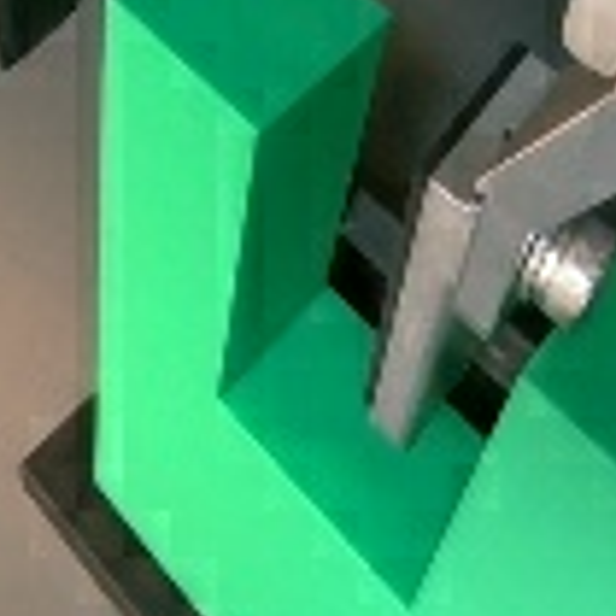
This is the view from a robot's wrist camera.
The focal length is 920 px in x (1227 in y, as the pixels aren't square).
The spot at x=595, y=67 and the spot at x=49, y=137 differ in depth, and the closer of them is the spot at x=595, y=67.
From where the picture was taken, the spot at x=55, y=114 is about 24.8 cm away.
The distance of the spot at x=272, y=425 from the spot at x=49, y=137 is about 12.4 cm.
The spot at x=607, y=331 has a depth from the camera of 11.8 cm.
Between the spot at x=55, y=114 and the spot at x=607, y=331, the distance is 17.2 cm.
